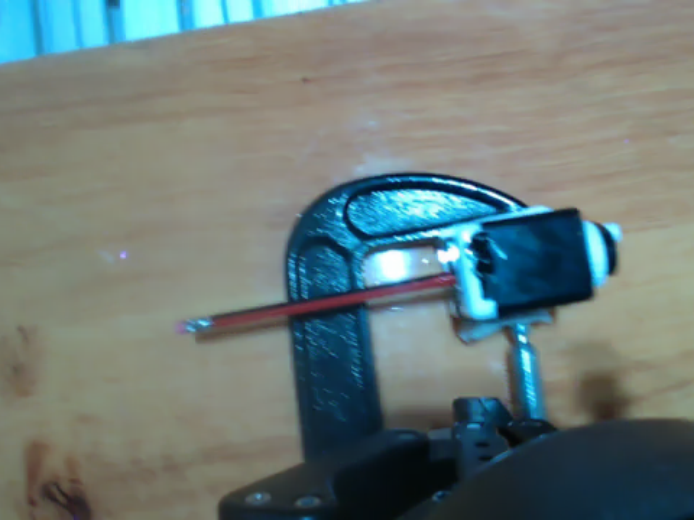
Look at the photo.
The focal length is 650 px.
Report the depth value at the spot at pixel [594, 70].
The z-distance from the camera to the spot at pixel [594, 70] is 380 mm.
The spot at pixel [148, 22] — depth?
Measured from the camera, the spot at pixel [148, 22] is 401 mm away.
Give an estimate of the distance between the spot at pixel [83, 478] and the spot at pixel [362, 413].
The distance from the spot at pixel [83, 478] to the spot at pixel [362, 413] is 163 mm.
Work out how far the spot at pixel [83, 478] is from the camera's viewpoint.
Seen from the camera, the spot at pixel [83, 478] lies at a depth of 376 mm.
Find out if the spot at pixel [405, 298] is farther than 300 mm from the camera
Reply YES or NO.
YES
